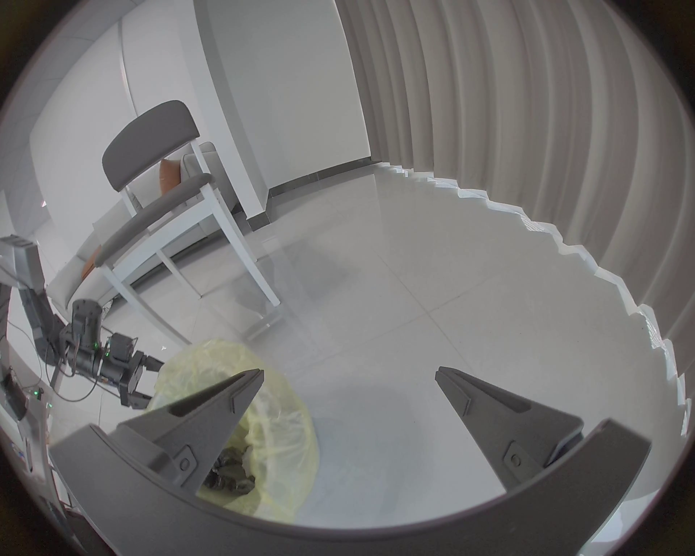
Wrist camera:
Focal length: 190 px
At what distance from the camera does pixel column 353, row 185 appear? Its depth is about 55.1 inches.
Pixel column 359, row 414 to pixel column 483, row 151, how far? Looks like 48.0 inches.
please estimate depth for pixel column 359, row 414 Maybe 13.0 inches.
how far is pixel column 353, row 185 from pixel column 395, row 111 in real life 27.4 inches or so.
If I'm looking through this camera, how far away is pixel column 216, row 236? Maybe 53.2 inches.
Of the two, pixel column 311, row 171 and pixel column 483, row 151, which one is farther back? Pixel column 311, row 171 is farther.
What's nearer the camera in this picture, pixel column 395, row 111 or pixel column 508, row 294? Pretty sure it's pixel column 508, row 294.
